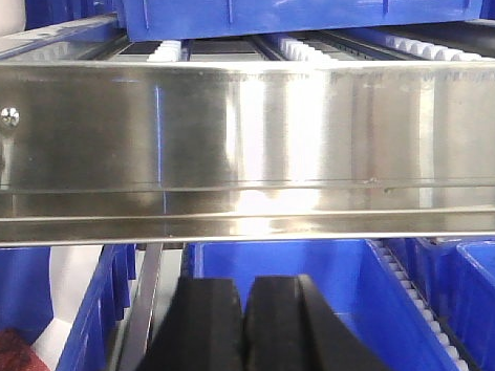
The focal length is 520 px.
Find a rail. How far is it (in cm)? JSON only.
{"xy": [238, 147], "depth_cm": 26.2}
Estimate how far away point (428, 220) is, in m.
0.292
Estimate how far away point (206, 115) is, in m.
0.256
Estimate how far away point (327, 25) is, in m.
0.621
